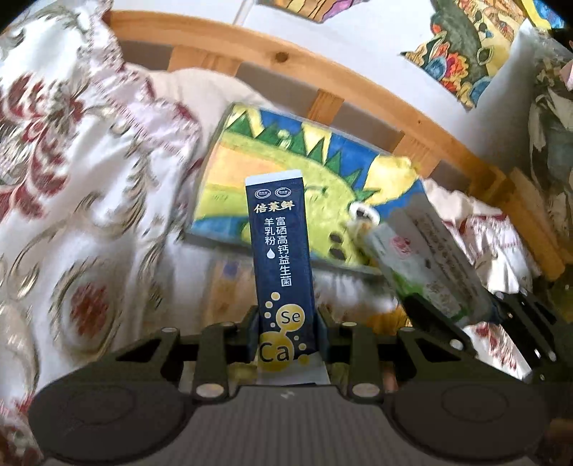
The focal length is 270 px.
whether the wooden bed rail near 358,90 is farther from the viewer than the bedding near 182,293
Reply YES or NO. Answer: YES.
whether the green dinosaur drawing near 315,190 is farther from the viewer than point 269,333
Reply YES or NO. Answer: YES.
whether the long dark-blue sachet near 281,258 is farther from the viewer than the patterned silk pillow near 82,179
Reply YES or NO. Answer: NO.
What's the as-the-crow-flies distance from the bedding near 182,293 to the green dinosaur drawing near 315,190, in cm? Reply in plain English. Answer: A straight line from the bedding near 182,293 to the green dinosaur drawing near 315,190 would be 23.9 cm long.
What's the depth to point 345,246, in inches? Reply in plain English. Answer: The distance between the lens and point 345,246 is 13.7 in.
